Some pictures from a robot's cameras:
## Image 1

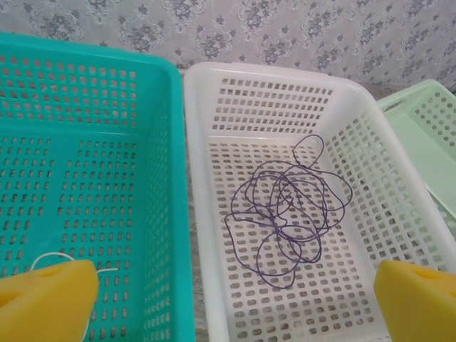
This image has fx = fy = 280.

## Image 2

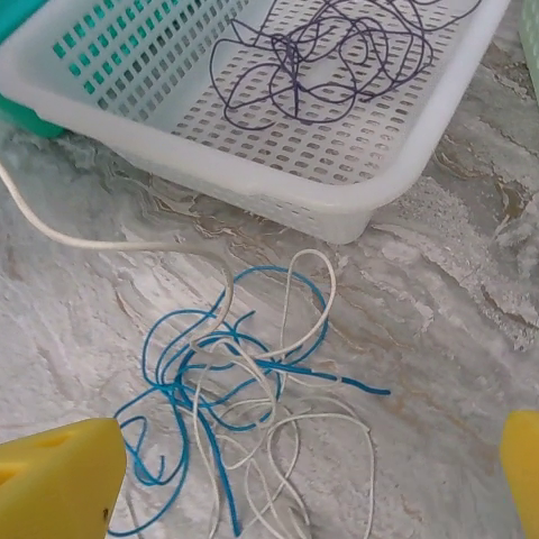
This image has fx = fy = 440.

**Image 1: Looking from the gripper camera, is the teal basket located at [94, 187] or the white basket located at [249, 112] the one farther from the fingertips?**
white basket

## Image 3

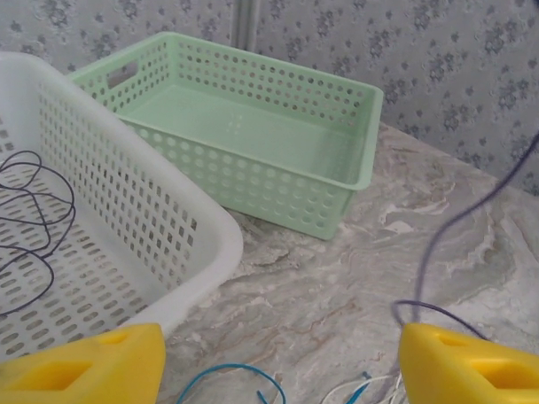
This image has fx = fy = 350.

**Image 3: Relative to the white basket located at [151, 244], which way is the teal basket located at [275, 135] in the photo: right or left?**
right

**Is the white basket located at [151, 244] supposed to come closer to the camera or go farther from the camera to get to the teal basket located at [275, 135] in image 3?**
farther

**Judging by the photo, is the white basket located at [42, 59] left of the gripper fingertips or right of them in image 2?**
left

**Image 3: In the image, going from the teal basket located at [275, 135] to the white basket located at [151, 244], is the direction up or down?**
down

